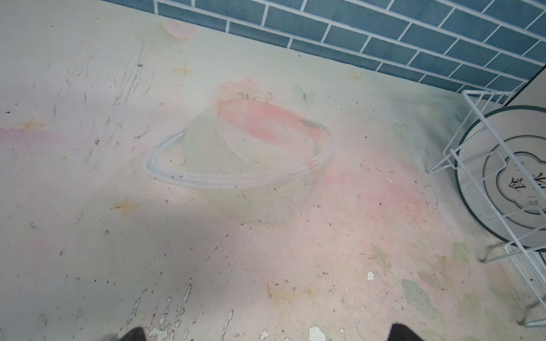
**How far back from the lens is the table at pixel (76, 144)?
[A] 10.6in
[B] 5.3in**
[A] 10.6in

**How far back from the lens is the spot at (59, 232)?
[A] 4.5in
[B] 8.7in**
[B] 8.7in

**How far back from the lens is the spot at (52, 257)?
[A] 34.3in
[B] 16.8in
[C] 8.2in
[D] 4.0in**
[C] 8.2in

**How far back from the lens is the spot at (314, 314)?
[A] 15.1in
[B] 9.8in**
[B] 9.8in

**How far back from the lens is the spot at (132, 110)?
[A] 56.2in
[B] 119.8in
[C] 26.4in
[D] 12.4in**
[D] 12.4in

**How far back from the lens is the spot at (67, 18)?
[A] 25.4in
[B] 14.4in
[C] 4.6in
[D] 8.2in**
[B] 14.4in

